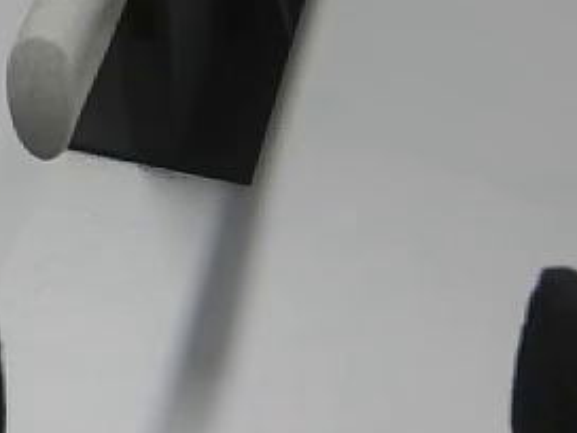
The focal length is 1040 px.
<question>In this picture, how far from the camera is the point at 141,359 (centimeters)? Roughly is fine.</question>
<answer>38</answer>
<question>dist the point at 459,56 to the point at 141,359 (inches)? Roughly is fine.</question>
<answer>8</answer>
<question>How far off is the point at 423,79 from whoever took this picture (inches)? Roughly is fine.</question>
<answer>18</answer>
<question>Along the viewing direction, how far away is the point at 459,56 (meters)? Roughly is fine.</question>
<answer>0.46</answer>
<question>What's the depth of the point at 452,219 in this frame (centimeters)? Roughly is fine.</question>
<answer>42</answer>
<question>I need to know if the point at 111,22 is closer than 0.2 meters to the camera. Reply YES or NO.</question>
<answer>NO</answer>
